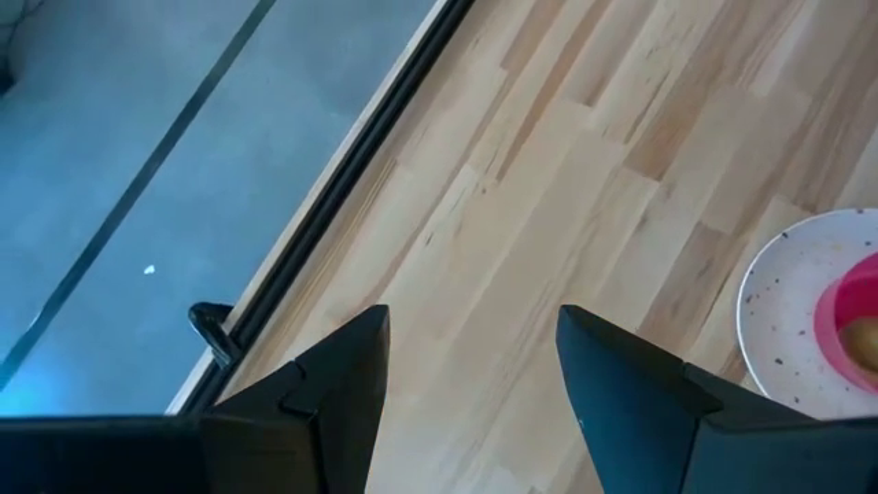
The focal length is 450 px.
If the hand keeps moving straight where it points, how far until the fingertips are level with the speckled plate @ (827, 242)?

approximately 26.4 cm

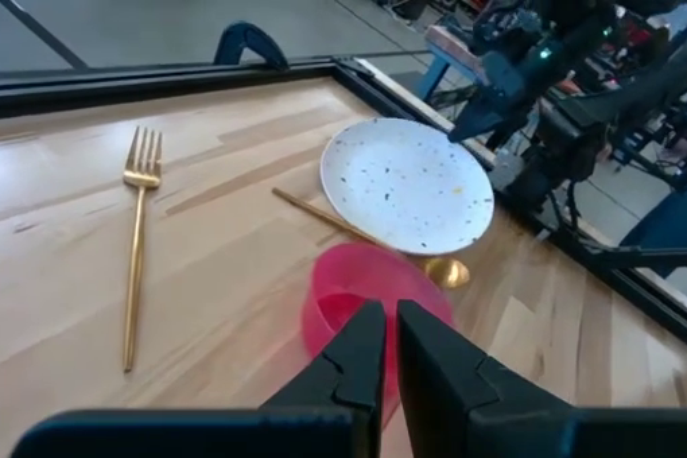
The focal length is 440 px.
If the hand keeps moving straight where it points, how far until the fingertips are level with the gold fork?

approximately 25.5 cm

